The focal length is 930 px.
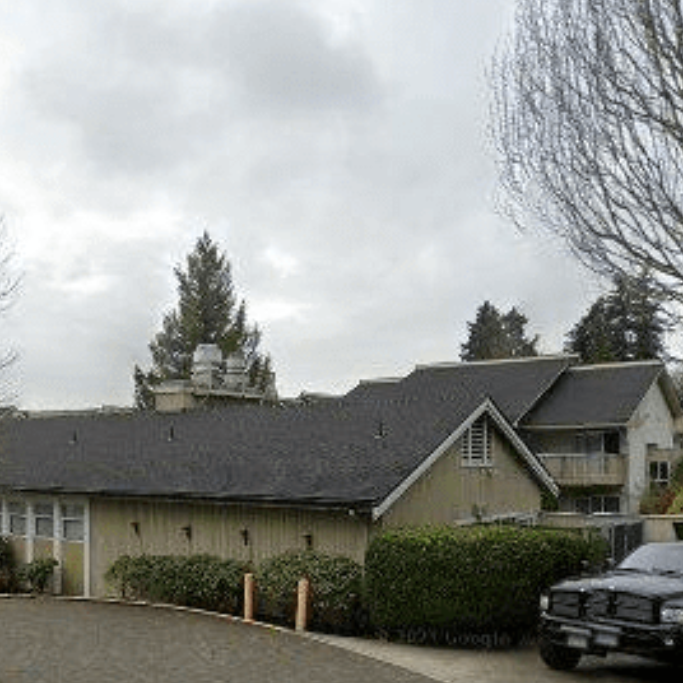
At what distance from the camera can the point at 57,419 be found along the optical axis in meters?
28.3

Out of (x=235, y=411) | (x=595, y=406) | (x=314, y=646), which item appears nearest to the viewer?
(x=314, y=646)

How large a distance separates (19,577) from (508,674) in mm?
13697

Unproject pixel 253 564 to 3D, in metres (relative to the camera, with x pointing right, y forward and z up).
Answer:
(-1.78, 18.34, -4.54)

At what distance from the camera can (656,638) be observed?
12018 millimetres

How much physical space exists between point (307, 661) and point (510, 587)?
13.3 ft

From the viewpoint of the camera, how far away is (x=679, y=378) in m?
60.6

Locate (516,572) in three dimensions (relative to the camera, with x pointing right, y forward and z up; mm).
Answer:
(2818, 15599, -3861)

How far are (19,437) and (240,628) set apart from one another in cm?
1316

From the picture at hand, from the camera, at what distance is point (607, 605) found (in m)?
12.6

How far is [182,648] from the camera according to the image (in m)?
13.7

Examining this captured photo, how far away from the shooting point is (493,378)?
45.7 metres

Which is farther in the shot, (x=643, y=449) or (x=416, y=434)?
(x=643, y=449)

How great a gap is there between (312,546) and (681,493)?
68.7 ft

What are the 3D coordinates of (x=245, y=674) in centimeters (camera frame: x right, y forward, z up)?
(-125, 1182, -442)

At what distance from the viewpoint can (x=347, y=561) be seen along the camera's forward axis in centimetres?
1691

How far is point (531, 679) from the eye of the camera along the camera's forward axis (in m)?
12.6

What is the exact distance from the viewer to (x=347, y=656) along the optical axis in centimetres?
1373

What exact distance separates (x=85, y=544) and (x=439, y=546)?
9846 millimetres

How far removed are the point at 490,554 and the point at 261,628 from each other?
14.0 feet

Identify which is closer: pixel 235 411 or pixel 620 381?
pixel 235 411

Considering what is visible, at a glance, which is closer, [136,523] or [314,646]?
[314,646]

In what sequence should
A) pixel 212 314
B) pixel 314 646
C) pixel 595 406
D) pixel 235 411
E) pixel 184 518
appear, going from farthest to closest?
pixel 212 314, pixel 595 406, pixel 235 411, pixel 184 518, pixel 314 646
